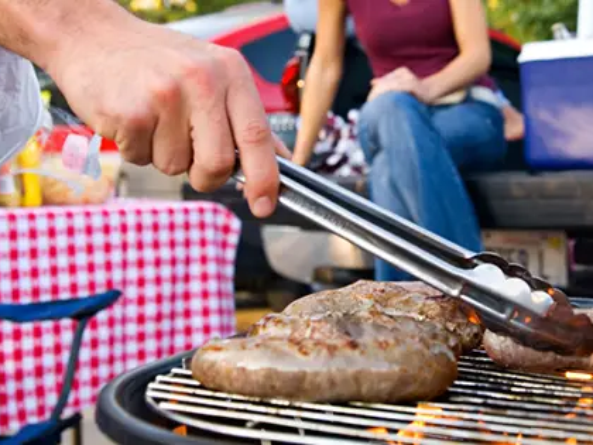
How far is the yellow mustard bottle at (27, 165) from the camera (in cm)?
400.8
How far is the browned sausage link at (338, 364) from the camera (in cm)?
139.6
